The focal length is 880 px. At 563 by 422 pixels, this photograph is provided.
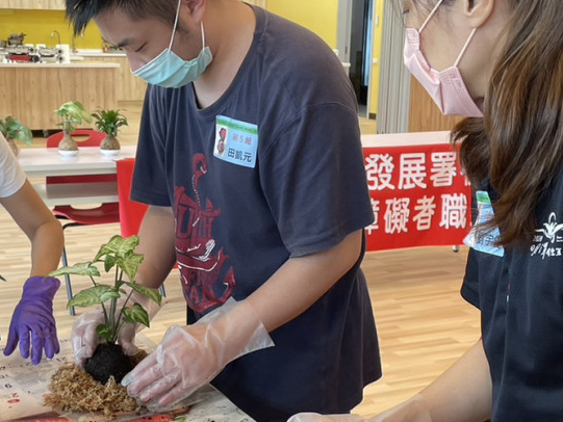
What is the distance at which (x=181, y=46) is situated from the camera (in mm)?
1611

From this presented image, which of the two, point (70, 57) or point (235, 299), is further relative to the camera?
point (70, 57)

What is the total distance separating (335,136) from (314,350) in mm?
413

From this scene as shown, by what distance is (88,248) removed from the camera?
5.57 meters

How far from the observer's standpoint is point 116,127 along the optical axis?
4.62 meters

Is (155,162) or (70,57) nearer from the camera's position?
(155,162)

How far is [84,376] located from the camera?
155cm

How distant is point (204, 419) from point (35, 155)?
3.37m

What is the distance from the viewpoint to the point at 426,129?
9.03 m

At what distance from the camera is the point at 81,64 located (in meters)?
10.1

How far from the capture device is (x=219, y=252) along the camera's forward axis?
172cm

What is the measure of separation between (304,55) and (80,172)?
112 inches

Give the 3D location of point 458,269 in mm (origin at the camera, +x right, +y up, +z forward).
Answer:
(1068, -360, 5328)

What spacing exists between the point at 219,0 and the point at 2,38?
33.2 ft

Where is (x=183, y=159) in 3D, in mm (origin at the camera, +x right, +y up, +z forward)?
(-199, 103, 1791)

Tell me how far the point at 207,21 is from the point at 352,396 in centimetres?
78

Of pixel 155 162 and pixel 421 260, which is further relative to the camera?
pixel 421 260

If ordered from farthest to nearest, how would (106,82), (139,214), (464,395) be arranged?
(106,82)
(139,214)
(464,395)

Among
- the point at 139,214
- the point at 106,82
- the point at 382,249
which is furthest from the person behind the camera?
the point at 106,82

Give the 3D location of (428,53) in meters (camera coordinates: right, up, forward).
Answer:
(0.18, 0.19, 1.08)

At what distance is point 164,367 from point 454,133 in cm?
64

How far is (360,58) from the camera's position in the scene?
40.8ft

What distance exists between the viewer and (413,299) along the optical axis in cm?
466
